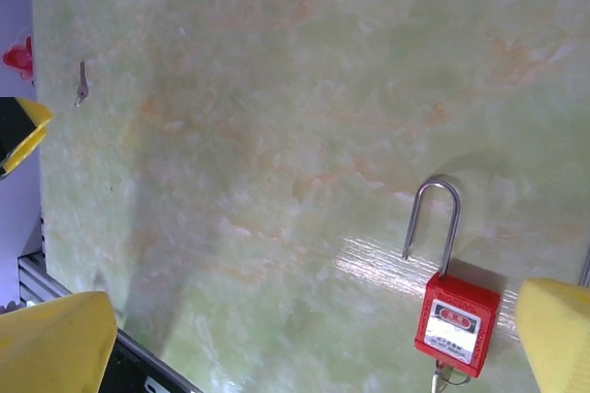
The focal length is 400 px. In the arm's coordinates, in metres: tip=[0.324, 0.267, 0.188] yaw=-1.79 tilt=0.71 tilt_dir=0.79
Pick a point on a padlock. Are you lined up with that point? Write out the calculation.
Padlock: pixel (459, 308)
Spot straight below the gripper: (487, 187)
Offset right in the picture: about -0.010 m
Offset up in the picture: about -0.068 m
Picture right, in the arm's axes = (cos(yaw), sin(yaw)) = (cos(-1.79), sin(-1.79)) = (-0.217, -0.976)
Picture up, in the arm's axes = (-sin(yaw), cos(yaw)) = (0.976, -0.217)
Move = offset right * picture right + offset up * picture up = -0.010 * (-0.217, -0.976) + (-0.068) * (0.976, -0.217) = (-0.064, 0.025) m
Goal = tip + move = (0.324, 0.267) + (-0.064, 0.025) = (0.260, 0.292) m
Distance to move = sqrt((-0.064)^2 + 0.025^2) = 0.069 m
Lined up (within 0.02 m)? 0.069 >= 0.02, so no
